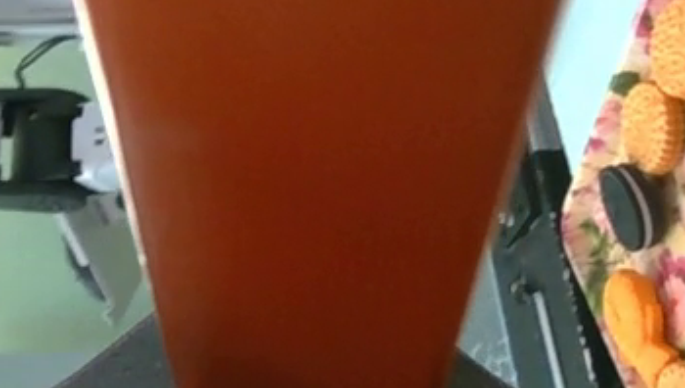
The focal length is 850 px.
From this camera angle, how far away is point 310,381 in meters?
0.069

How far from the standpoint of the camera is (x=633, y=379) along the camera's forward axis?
464mm

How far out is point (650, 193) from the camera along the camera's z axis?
438mm

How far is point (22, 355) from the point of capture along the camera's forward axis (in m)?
2.219

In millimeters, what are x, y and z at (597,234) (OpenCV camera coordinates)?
(152, 23, 519)

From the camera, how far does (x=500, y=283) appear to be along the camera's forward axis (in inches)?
26.57

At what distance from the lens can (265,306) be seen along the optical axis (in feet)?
0.218

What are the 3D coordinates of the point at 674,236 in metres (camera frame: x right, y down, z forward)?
(0.164, 0.020, 0.431)

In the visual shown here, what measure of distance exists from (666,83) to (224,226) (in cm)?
39.2

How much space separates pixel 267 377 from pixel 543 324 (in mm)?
560

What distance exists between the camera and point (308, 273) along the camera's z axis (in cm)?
6.5

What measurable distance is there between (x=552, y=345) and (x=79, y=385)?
0.549 m

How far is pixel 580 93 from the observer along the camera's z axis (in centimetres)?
53.9

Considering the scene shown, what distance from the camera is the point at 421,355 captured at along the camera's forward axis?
0.220ft

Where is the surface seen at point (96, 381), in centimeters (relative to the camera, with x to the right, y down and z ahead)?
(-2.3, 1.7, 7.9)
